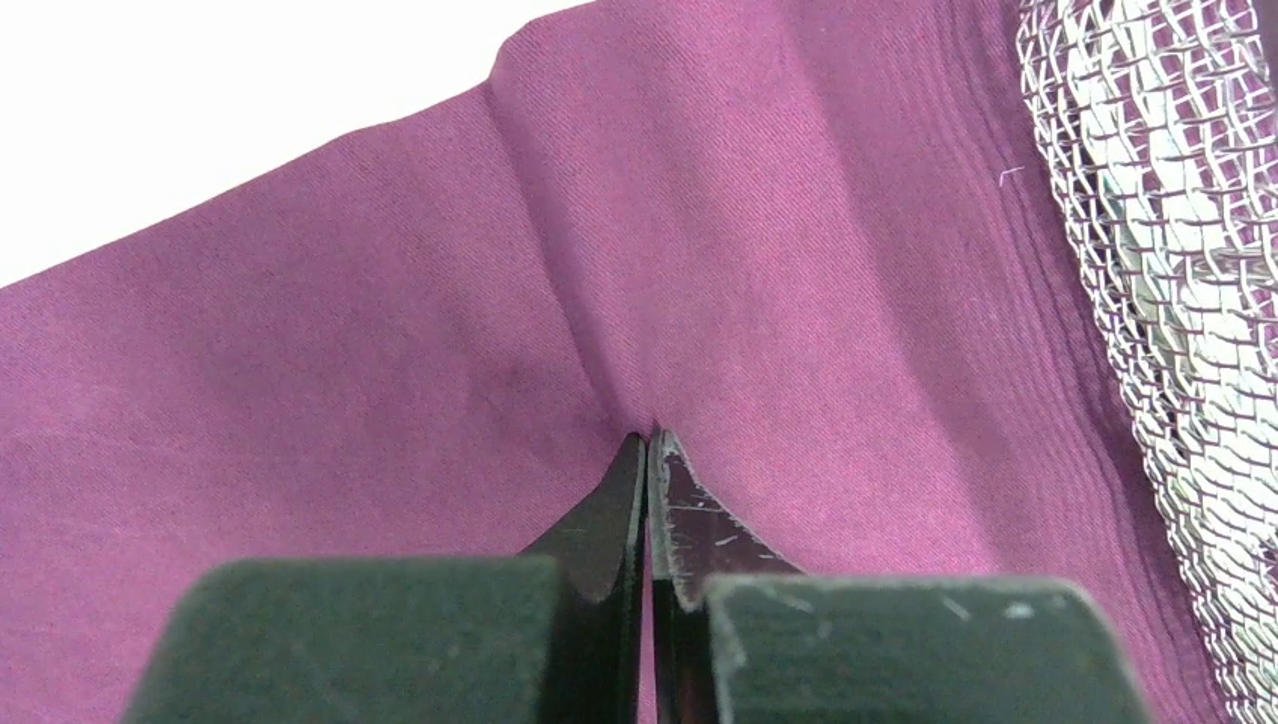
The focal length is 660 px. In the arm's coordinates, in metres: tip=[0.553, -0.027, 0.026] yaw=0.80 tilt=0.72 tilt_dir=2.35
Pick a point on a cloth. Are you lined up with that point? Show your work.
Cloth: pixel (698, 234)
Spot straight below the gripper: (644, 441)
Offset right in the image ≈ 0.011 m
Offset up in the image ≈ 0.047 m
Image right, in the arm's axes = (cos(yaw), sin(yaw)) = (cos(0.80), sin(0.80)) = (0.697, 0.717)
Image up, in the arm's axes = (-sin(yaw), cos(yaw)) = (-0.717, 0.697)
Move = offset right × image right + offset up × image up = 0.011 × (0.697, 0.717) + 0.047 × (-0.717, 0.697) = (-0.026, 0.041) m
Goal = tip + move = (0.553, -0.027) + (-0.026, 0.041) = (0.527, 0.014) m
Distance to move = √((-0.026)² + 0.041²) = 0.049 m
Lined up (within 0.02 m)? 0.049 ≥ 0.02, so no
